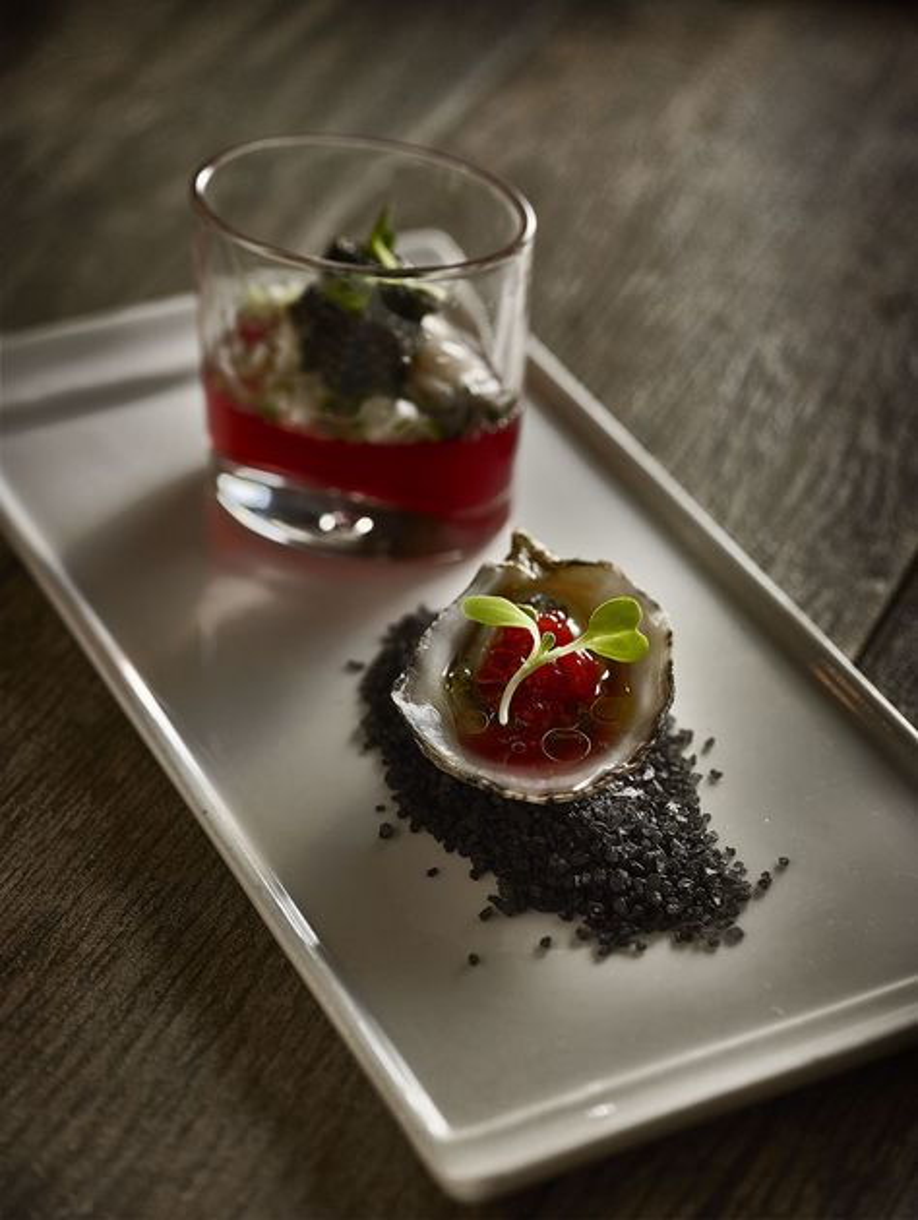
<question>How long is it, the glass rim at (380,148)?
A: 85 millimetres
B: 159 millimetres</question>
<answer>A</answer>
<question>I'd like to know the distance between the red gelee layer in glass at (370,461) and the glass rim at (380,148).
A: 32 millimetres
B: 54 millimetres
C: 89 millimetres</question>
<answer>C</answer>
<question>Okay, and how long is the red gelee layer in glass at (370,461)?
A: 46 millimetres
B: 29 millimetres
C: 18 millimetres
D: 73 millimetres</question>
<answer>D</answer>
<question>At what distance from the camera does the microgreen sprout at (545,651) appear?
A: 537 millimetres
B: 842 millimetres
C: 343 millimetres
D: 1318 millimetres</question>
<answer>A</answer>
